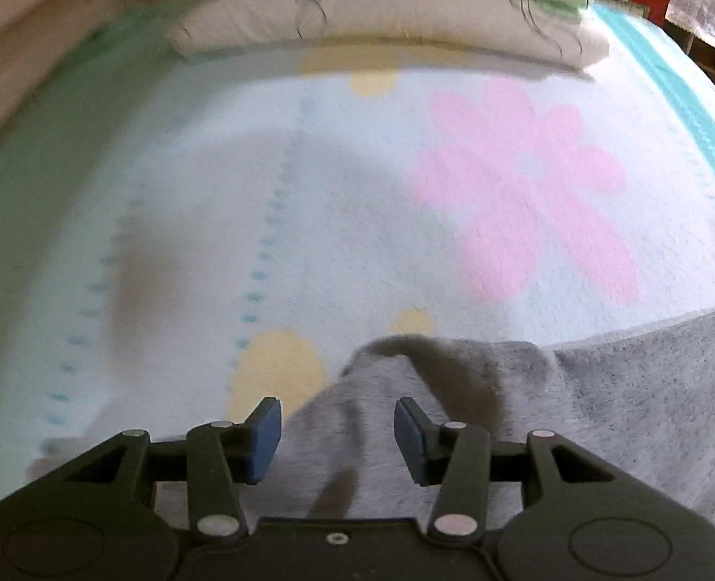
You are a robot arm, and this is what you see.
**Question:** Identify whichever of the point at (165, 288) and the pale blanket at (281, 187) lies farther from the camera.
**Answer:** The pale blanket at (281, 187).

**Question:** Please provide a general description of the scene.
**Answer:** A pale fabric printed with a pink flower, yellow shapes and teal dashes covers most of the view. A piece of grey cloth lies across the lower part, behind a dark two-fingered gripper at the bottom edge. A cream-coloured object rests on the fabric at the top.

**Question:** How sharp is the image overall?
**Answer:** Somewhat soft and slightly blurry.

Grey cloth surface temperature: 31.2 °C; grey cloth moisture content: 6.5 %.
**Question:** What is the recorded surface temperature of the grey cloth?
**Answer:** 31.2 °C.

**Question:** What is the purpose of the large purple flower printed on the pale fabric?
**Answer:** The large flower printed on the fabric is pink rather than purple, and it appears to be decorative.

